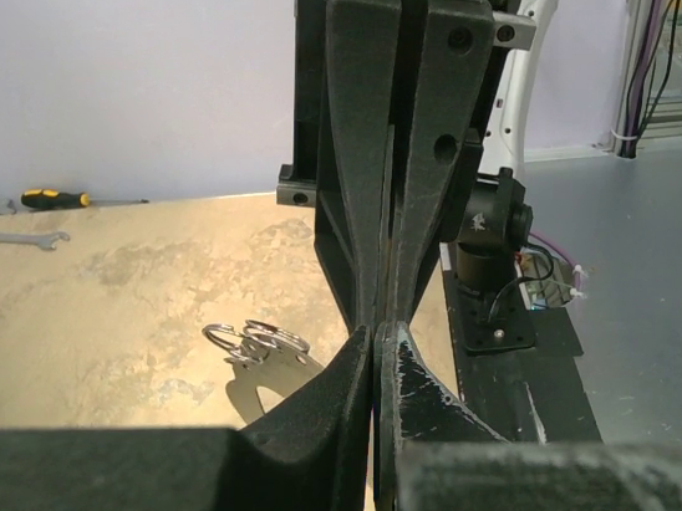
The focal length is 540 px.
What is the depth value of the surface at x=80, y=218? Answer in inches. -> 32.7
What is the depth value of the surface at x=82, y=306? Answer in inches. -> 26.5
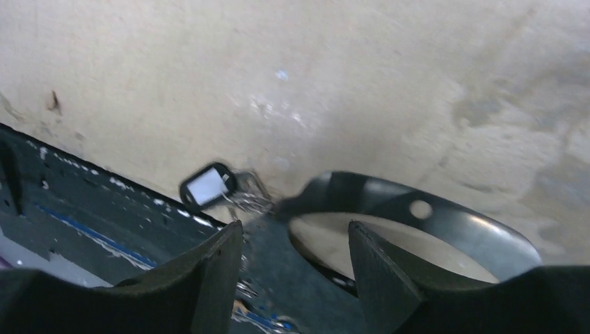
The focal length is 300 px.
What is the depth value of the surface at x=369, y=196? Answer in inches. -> 5.6
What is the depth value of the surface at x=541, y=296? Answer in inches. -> 1.5
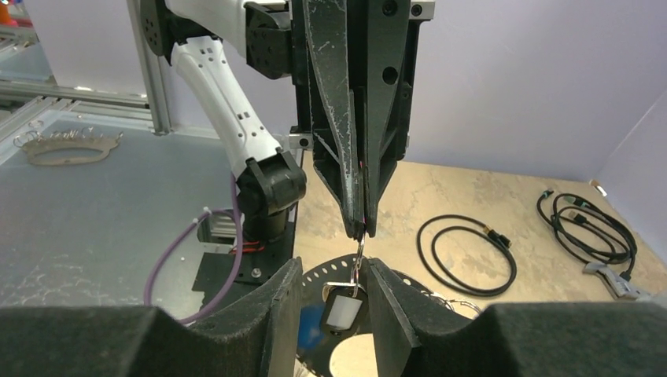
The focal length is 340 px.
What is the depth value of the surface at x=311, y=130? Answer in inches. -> 8.3
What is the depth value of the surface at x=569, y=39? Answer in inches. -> 25.5
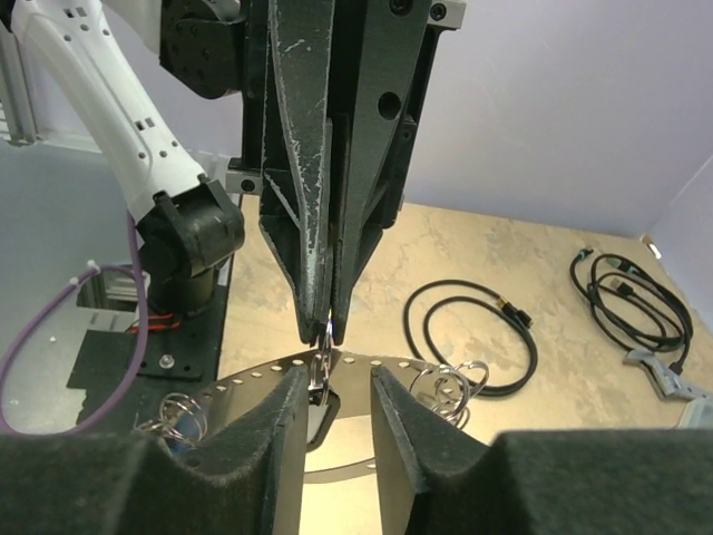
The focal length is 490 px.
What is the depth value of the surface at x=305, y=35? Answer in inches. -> 6.2
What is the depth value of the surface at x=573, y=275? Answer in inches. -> 29.1
